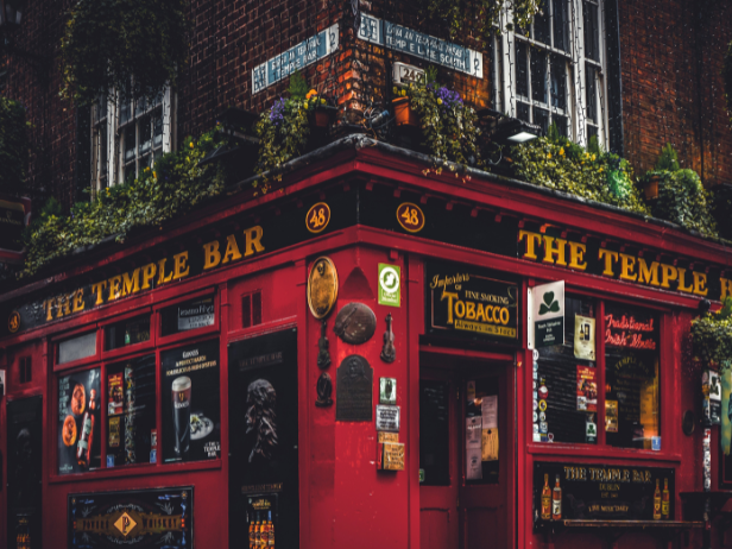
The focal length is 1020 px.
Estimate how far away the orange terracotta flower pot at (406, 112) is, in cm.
1017.2
